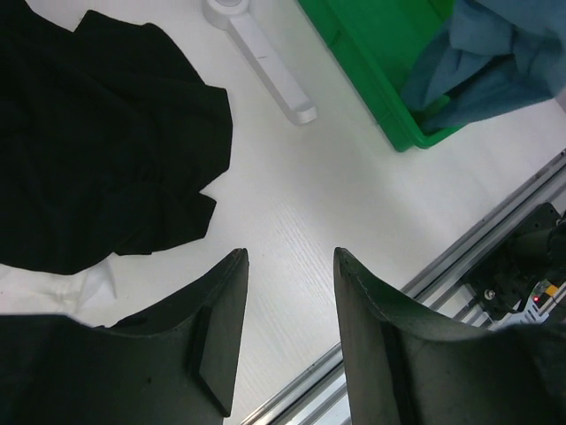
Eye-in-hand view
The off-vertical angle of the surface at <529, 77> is 28°.
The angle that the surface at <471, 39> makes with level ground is 80°.
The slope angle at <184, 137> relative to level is 6°.
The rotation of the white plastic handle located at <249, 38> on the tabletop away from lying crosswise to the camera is 55°.
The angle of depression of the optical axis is 70°.
